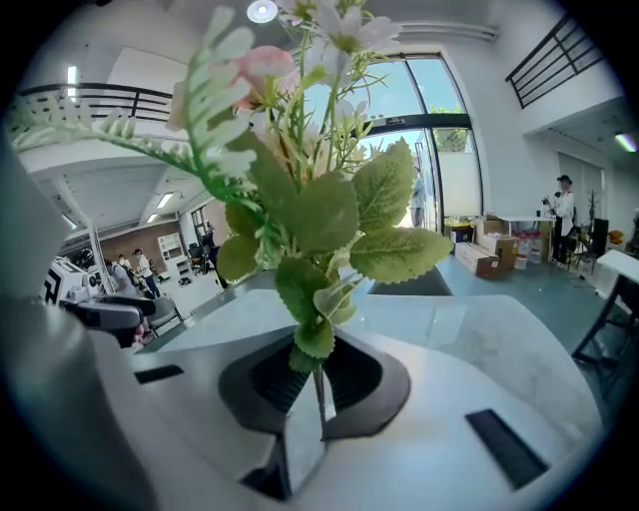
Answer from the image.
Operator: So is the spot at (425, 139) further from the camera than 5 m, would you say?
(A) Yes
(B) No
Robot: (B) No
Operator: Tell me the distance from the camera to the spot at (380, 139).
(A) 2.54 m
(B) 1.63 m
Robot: (A) 2.54 m
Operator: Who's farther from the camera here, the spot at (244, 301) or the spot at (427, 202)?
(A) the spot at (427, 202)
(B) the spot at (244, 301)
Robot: (A) the spot at (427, 202)
